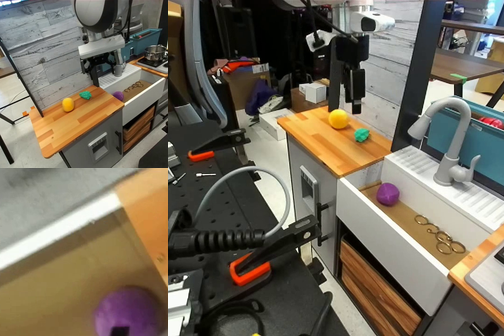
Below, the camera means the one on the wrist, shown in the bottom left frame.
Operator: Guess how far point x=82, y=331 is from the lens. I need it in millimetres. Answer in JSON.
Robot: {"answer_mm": 461}
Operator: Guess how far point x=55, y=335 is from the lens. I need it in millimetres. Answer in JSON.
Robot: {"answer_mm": 472}
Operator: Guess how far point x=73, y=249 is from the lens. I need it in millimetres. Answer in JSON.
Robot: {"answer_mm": 433}
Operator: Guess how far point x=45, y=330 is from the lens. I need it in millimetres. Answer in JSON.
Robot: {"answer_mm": 473}
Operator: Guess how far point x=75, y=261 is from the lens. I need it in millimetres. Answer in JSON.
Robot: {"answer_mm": 437}
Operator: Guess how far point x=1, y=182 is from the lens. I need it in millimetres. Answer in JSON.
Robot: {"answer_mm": 1007}
